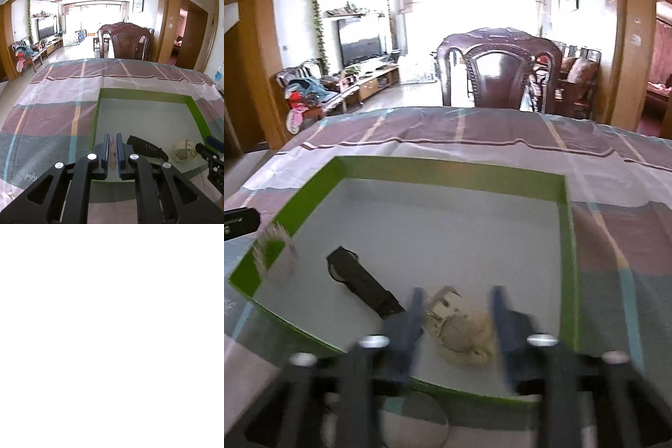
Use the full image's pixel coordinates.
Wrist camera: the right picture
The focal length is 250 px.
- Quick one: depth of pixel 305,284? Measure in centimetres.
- 22.9 centimetres.
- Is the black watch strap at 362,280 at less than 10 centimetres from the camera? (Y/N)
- N.
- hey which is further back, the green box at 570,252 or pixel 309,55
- Pixel 309,55.
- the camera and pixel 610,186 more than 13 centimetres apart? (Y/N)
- Y.
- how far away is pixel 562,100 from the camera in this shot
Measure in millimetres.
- 1969 millimetres.
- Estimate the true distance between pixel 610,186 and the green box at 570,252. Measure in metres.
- 0.245 metres.
